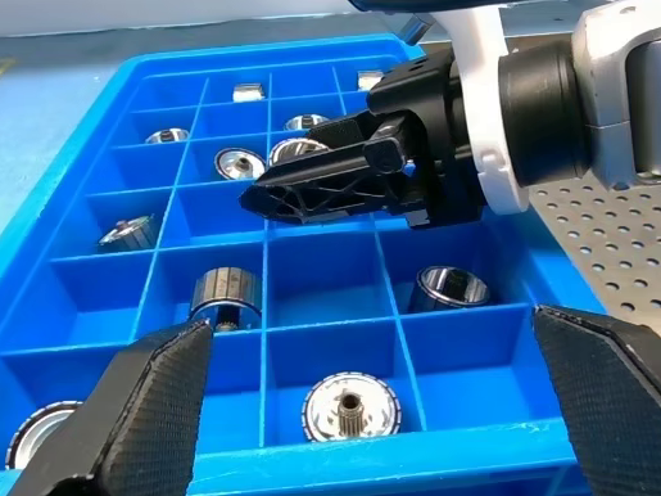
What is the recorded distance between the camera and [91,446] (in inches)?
2.45

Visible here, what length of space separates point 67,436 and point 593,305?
6.46 inches

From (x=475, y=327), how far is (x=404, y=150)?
0.251 ft

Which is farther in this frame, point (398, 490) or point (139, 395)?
point (398, 490)

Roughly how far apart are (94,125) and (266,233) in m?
0.139

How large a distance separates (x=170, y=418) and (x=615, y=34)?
0.483 ft

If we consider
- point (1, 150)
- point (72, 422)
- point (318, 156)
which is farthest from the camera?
point (1, 150)

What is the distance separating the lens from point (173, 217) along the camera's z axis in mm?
262

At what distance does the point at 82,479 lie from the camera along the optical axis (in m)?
0.059

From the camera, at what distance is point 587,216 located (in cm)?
30.7

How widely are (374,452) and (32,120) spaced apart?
1.463 ft

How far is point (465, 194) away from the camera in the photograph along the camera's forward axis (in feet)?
0.594

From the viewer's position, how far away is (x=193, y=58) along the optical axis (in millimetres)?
393

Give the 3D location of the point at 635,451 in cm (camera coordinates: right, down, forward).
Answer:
(4.3, 2.9, 7.1)

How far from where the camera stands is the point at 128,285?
0.241 metres

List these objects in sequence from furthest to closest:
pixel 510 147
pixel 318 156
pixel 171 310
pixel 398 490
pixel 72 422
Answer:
1. pixel 171 310
2. pixel 318 156
3. pixel 510 147
4. pixel 398 490
5. pixel 72 422

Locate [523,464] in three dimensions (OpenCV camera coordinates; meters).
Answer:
(0.049, 0.056, 0.129)

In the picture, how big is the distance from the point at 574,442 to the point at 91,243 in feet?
0.801

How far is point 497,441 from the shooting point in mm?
133

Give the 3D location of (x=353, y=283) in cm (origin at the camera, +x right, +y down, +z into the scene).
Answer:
(1.2, 1.8, 25.4)

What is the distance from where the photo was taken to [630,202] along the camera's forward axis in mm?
316

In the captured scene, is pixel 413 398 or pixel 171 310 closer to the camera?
pixel 413 398

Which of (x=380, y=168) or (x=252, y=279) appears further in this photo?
(x=252, y=279)
